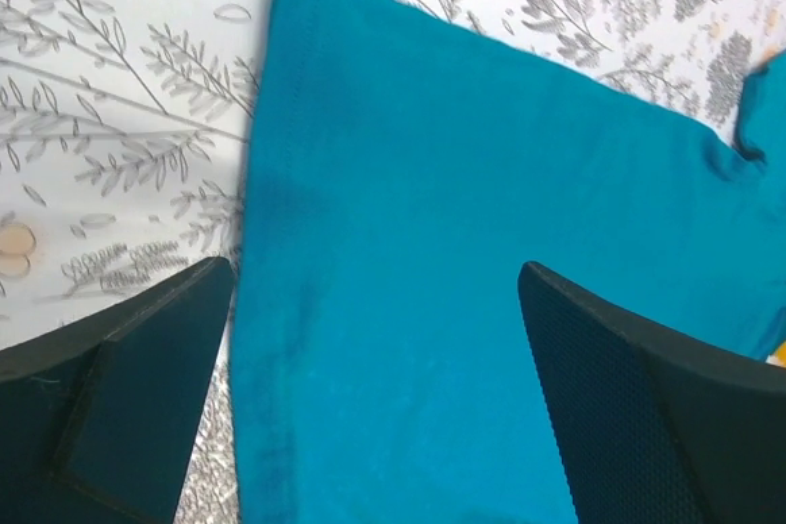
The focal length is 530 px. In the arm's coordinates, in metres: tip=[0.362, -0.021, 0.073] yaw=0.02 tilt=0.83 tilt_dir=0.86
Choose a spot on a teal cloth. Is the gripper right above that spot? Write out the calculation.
Teal cloth: at (430, 158)
Going straight down, the gripper lands at: (282, 221)
Error right in the picture ≈ 0.068 m
Error up in the picture ≈ 0.016 m
Picture right, in the arm's axes = (cos(yaw), sin(yaw)) = (cos(0.02), sin(0.02)) = (1.000, 0.020)
Picture up, in the arm's axes = (-sin(yaw), cos(yaw)) = (-0.020, 1.000)
Move = error right × picture right + error up × picture up = 0.068 × (1.000, 0.020) + 0.016 × (-0.020, 1.000) = (0.068, 0.017) m
Target = tip + move = (0.362, -0.021) + (0.068, 0.017) = (0.430, -0.004) m
Distance to move = √(0.068² + 0.017²) = 0.070 m
Lined up (within 0.02 m)? 0.070 ≥ 0.02, so no
